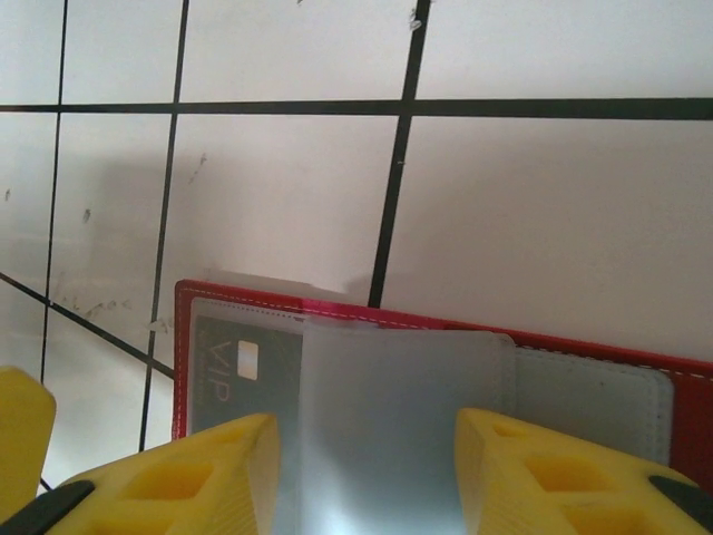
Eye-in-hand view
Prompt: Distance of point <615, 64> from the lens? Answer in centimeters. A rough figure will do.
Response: Roughly 8 cm from the viewpoint.

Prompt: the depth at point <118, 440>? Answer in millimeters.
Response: About 195 mm.

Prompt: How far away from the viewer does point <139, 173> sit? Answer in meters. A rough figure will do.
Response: The depth is 0.18 m.

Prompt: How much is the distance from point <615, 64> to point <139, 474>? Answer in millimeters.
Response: 112 mm or so.

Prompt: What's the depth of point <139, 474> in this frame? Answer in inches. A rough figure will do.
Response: Close to 3 in.

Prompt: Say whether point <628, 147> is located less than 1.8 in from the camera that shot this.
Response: nope

